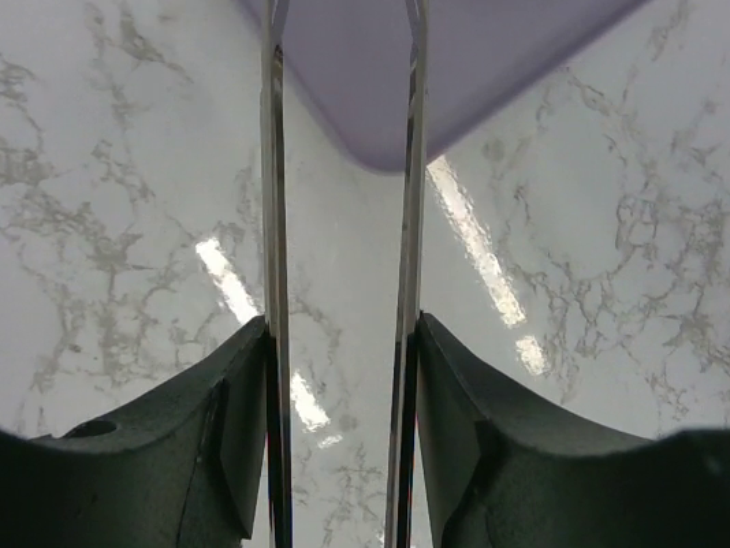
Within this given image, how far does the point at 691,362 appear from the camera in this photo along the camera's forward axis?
1.195ft

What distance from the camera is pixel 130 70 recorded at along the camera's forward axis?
29.0 centimetres

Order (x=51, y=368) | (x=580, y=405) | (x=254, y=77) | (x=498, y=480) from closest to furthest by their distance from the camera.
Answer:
(x=498, y=480) → (x=254, y=77) → (x=51, y=368) → (x=580, y=405)

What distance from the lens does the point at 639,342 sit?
1.172 ft

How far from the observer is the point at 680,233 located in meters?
0.342

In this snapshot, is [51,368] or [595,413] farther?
[595,413]

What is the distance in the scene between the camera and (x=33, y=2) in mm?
277

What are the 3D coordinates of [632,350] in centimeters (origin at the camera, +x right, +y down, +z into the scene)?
(17.5, 5.0, 35.8)

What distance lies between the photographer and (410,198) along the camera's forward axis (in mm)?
317

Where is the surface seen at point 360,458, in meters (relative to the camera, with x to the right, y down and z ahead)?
(-0.003, 0.122, 0.358)

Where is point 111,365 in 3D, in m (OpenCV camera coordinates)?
(-0.157, 0.057, 0.328)

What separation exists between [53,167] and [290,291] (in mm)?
154

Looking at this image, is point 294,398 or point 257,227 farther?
point 294,398

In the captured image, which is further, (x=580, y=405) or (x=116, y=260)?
(x=580, y=405)

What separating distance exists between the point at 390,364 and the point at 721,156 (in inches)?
9.51

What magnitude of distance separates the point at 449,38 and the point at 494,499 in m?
0.282

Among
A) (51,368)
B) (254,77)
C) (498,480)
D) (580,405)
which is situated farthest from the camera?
(580,405)

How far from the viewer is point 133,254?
31.3 centimetres

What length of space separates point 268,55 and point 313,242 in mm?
109

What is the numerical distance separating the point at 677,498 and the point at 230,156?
0.297m

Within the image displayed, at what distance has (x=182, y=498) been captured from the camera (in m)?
0.066

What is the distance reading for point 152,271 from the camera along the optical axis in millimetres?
317

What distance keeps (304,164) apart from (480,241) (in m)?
0.117
